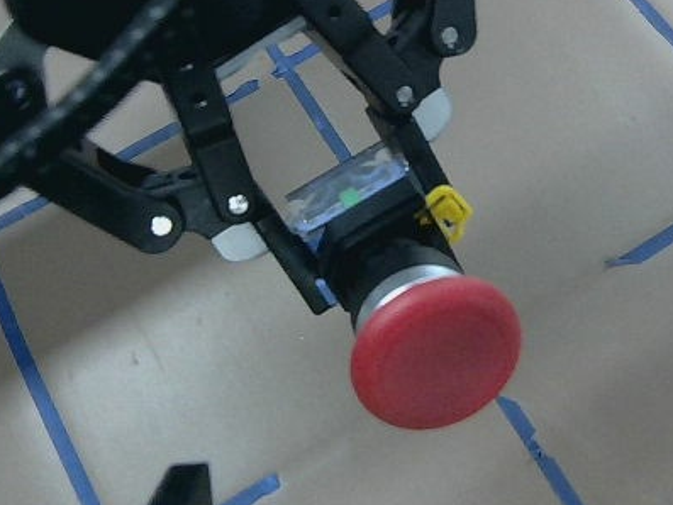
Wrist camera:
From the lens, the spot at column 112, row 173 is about 19 cm away.
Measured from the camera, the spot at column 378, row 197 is 20 cm away.
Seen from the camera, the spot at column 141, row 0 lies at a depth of 17 cm.
